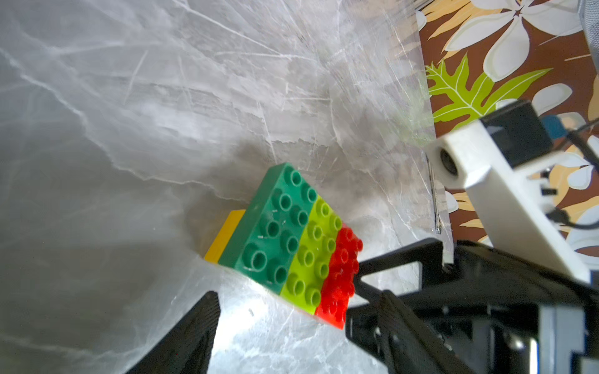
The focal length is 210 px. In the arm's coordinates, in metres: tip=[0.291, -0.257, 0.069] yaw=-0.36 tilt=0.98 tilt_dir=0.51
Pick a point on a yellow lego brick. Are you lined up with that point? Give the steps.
Yellow lego brick: pixel (217, 248)
Going straight down, the gripper lands at: (271, 295)
Offset right in the image ≈ -0.019 m
Offset up in the image ≈ 0.022 m
Image right, in the arm's axes = (cos(yaw), sin(yaw)) = (cos(-0.36), sin(-0.36)) = (0.936, -0.352)
Image up, in the arm's axes = (-sin(yaw), cos(yaw)) = (0.352, 0.936)
Move = offset right · image right + offset up · image up = -0.019 · (0.936, -0.352) + 0.022 · (0.352, 0.936) = (-0.010, 0.027) m
New position = tip + move = (0.291, -0.257) + (-0.010, 0.027) = (0.281, -0.230) m
Distance to move = √((-0.010)² + 0.027²) = 0.029 m
Lined up (within 0.02 m)? 0.029 ≥ 0.02, so no
